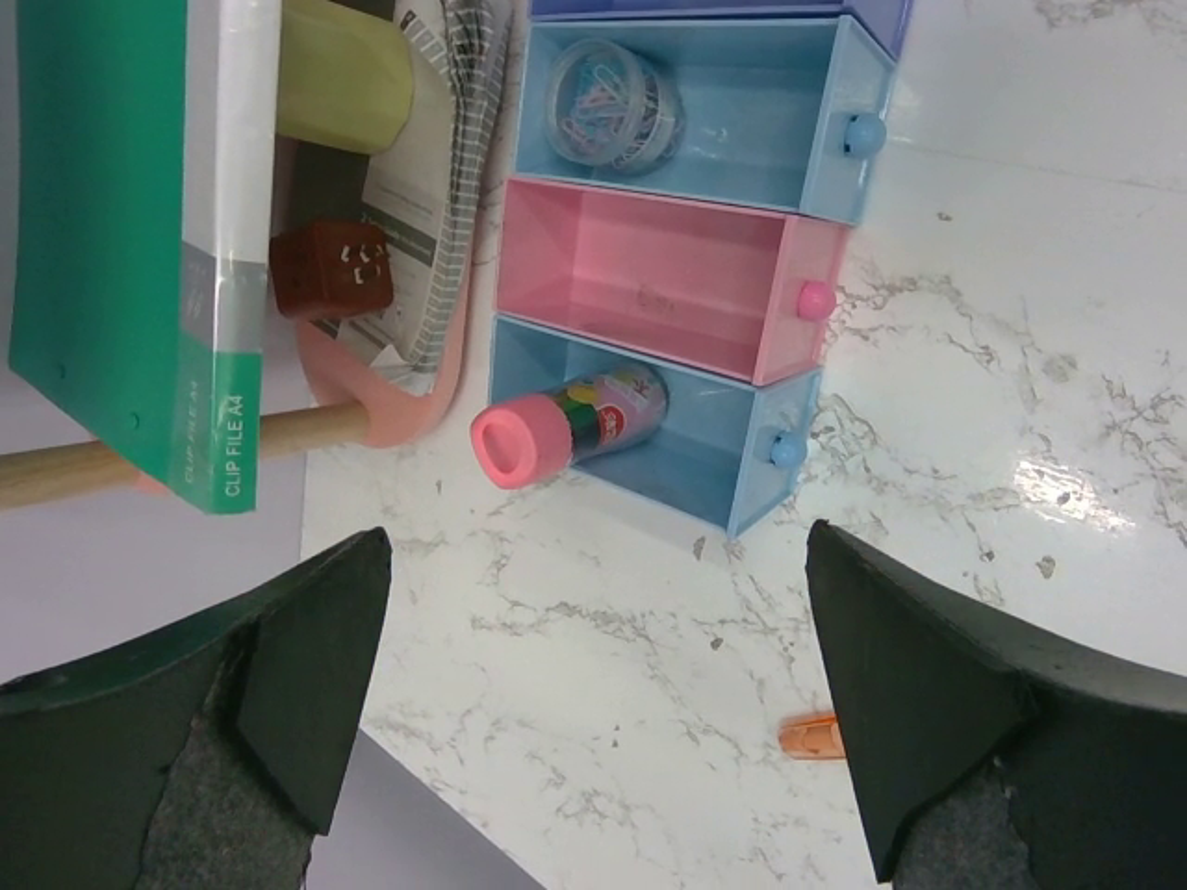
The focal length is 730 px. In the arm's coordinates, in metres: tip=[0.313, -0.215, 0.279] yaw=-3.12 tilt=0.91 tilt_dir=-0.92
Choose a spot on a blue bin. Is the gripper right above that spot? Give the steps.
Blue bin: at (785, 97)
Going straight down, the gripper lands at: (925, 403)
Offset right in the picture ≈ -0.075 m
Offset up in the picture ≈ 0.151 m
Picture right, in the arm's axes = (cos(yaw), sin(yaw)) = (cos(-3.12), sin(-3.12)) = (-1.000, -0.022)
Picture up, in the arm's axes = (-sin(yaw), cos(yaw)) = (0.022, -1.000)
Move = offset right × picture right + offset up × picture up = -0.075 × (-1.000, -0.022) + 0.151 × (0.022, -1.000) = (0.078, -0.149) m
New position = tip + move = (0.313, -0.215) + (0.078, -0.149) = (0.391, -0.364) m
Length of the move = √(0.078² + (-0.149)²) = 0.168 m
Lined up (within 0.02 m)? 0.168 ≥ 0.02, so no
